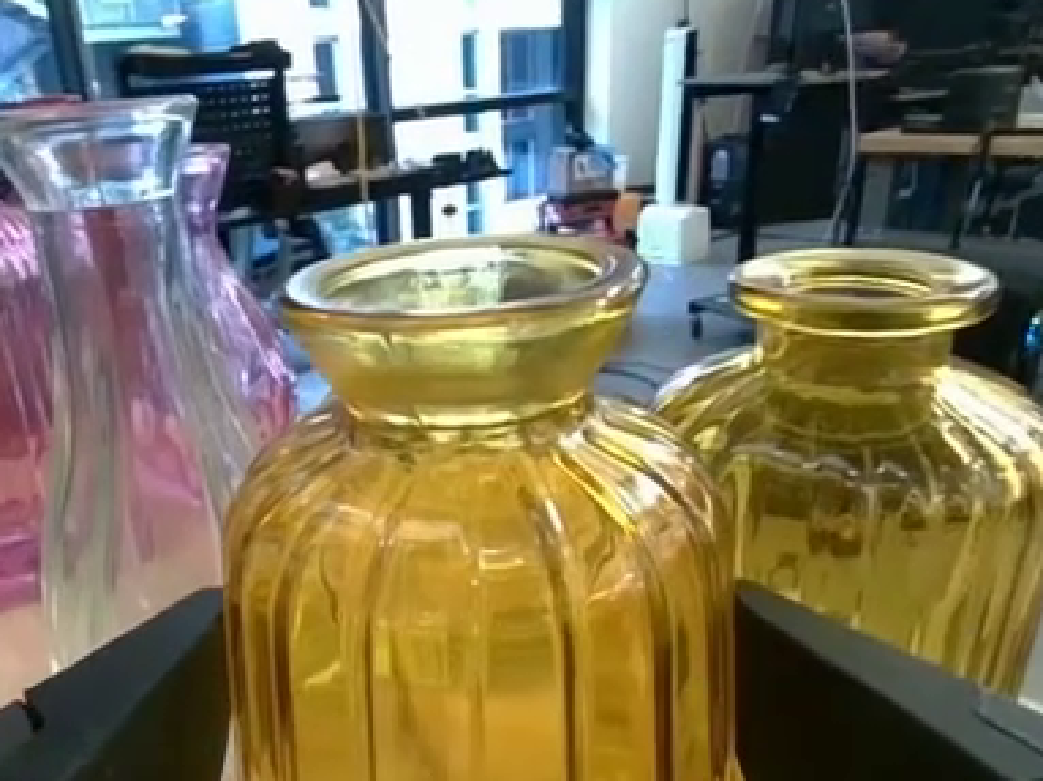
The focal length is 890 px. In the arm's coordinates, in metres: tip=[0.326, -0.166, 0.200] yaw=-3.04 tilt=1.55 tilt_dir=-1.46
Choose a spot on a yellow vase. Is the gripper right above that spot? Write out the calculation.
Yellow vase: pixel (475, 635)
Going straight down, the gripper lands at: (477, 621)
Offset right in the picture ~ -0.002 m
Offset up in the picture ~ -0.027 m
Picture right, in the arm's axes = (cos(yaw), sin(yaw)) = (cos(-3.04), sin(-3.04)) = (-0.995, -0.101)
Picture up, in the arm's axes = (-sin(yaw), cos(yaw)) = (0.101, -0.995)
Move = offset right * picture right + offset up * picture up = -0.002 * (-0.995, -0.101) + (-0.027) * (0.101, -0.995) = (-0.001, 0.027) m
Goal = tip + move = (0.326, -0.166) + (-0.001, 0.027) = (0.325, -0.139) m
Length of the move = sqrt((-0.001)**2 + 0.027**2) = 0.027 m
Lined up (within 0.02 m)? 0.027 >= 0.02, so no
